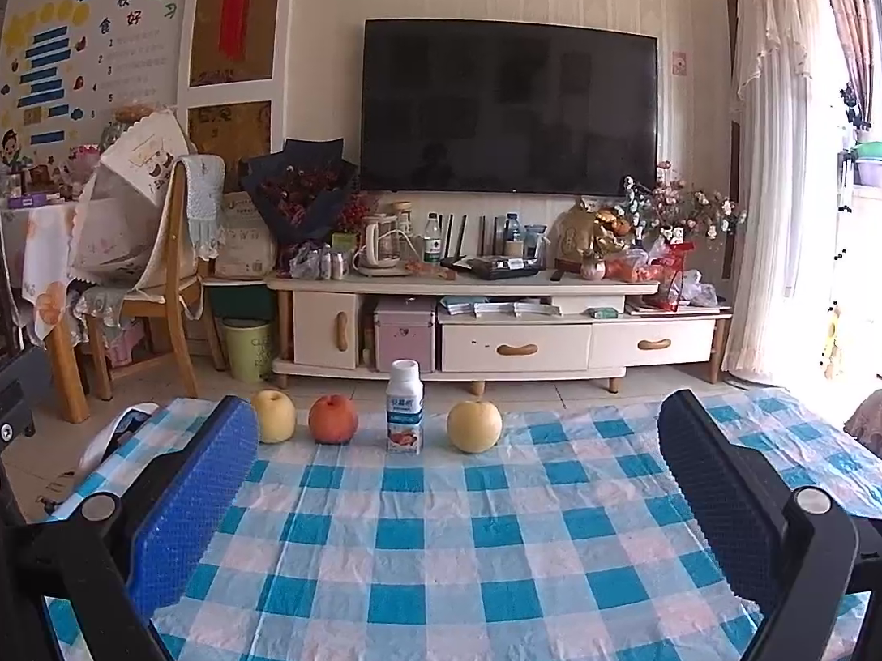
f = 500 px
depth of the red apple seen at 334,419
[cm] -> about 69.8 cm
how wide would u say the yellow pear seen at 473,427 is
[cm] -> about 7.9 cm
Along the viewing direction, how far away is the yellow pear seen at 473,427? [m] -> about 0.687 m
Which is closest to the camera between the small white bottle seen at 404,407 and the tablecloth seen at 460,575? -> the tablecloth
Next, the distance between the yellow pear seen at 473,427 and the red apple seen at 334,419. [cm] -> about 20.6 cm
